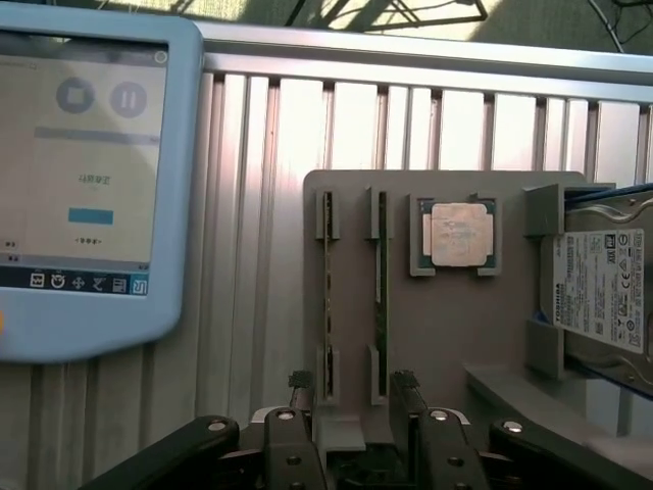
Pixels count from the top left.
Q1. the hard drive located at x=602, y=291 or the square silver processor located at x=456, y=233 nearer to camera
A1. The hard drive is closer.

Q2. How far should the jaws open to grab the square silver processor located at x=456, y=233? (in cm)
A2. It measures about 4.8 cm.

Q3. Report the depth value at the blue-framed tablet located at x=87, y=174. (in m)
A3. Maybe 0.252 m.

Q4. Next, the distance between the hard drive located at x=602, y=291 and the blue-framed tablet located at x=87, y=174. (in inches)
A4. It's about 12.4 in.

